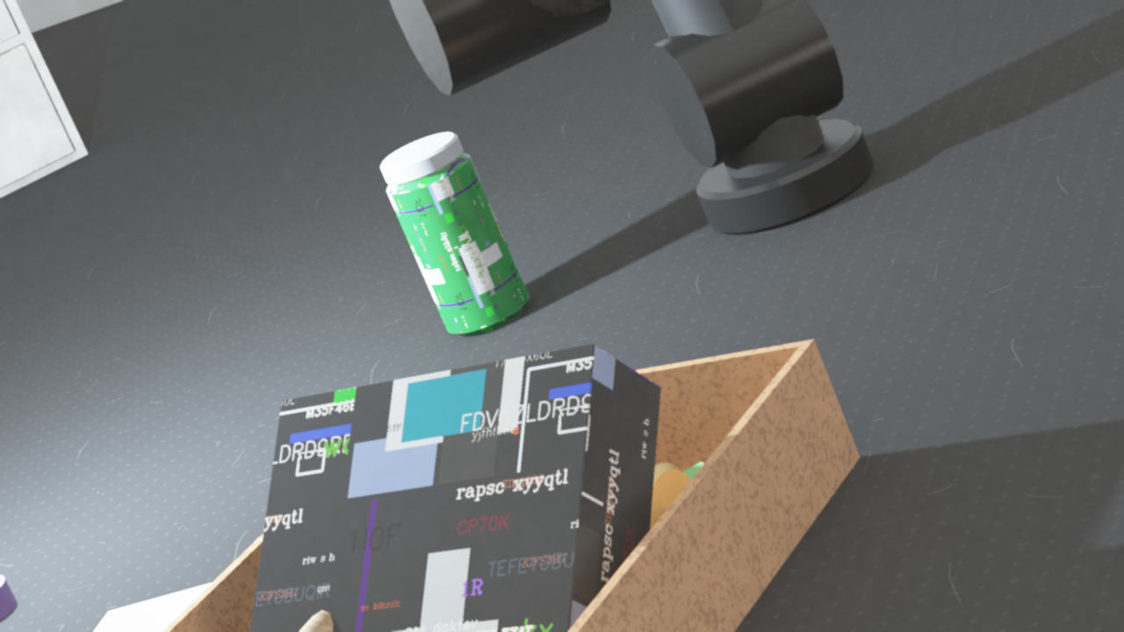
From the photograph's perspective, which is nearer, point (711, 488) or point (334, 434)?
point (711, 488)

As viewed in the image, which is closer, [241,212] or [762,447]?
[762,447]

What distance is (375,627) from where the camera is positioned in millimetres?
1329

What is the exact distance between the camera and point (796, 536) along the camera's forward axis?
137.2cm

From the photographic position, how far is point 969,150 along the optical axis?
6.142 feet

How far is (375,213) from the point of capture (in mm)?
2377

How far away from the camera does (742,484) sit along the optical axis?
1335 mm

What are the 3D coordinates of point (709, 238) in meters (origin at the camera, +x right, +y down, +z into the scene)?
(0.109, -0.058, 1.920)

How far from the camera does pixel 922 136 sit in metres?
1.947

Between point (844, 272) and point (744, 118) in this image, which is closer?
point (844, 272)

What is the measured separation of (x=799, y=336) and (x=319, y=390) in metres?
0.445

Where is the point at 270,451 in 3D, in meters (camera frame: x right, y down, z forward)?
(-0.209, 0.097, 1.859)

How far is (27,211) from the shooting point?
3.023 meters

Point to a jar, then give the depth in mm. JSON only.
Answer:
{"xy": [454, 235], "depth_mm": 1889}

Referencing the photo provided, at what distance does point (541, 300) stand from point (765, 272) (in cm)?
21.1

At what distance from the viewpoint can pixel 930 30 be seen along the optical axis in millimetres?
2216

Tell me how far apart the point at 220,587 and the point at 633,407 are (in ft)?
0.874

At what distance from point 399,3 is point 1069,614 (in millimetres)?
600
